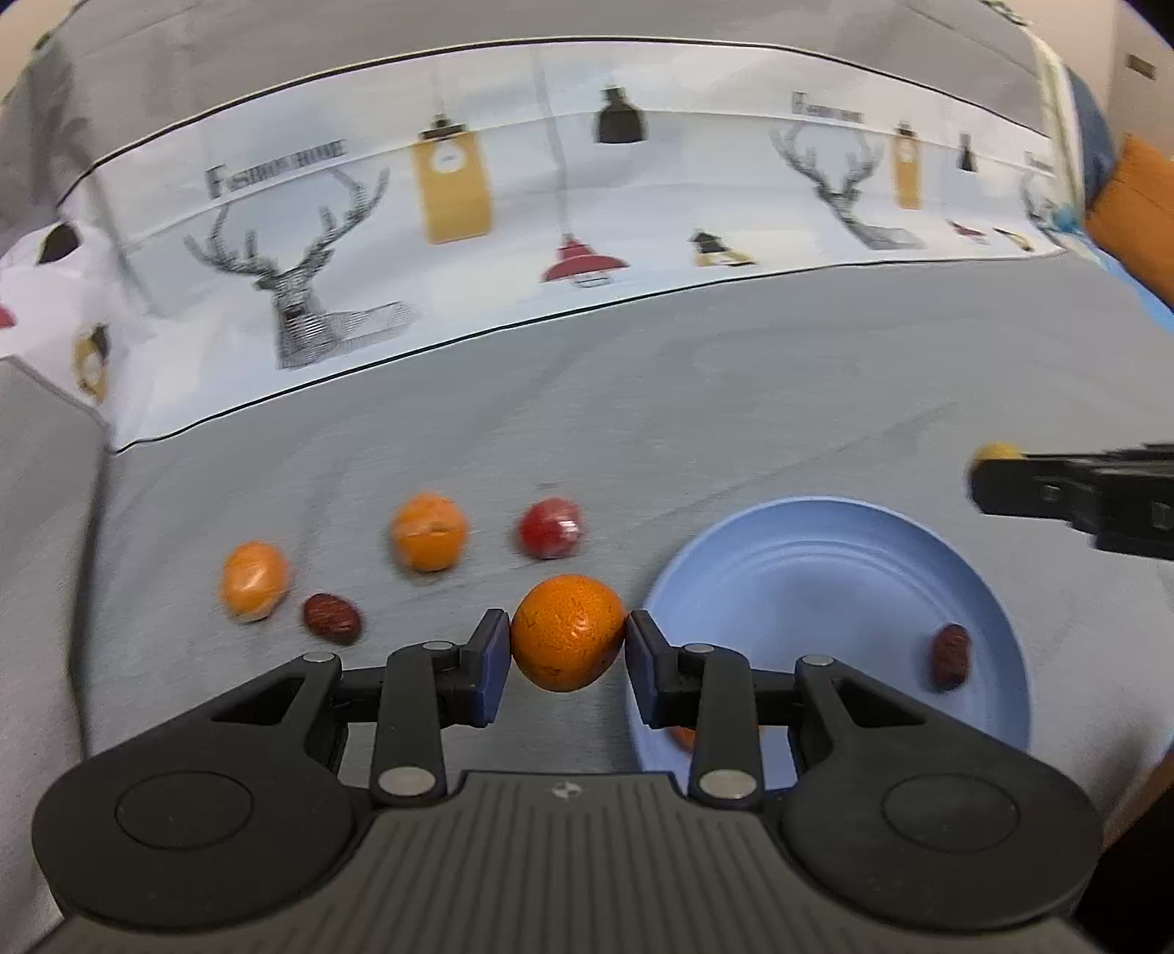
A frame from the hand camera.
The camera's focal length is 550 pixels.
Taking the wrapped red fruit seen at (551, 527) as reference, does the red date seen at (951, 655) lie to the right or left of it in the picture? right
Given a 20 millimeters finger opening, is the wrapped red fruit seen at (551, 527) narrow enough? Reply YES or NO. NO
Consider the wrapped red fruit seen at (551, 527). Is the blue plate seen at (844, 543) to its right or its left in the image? right
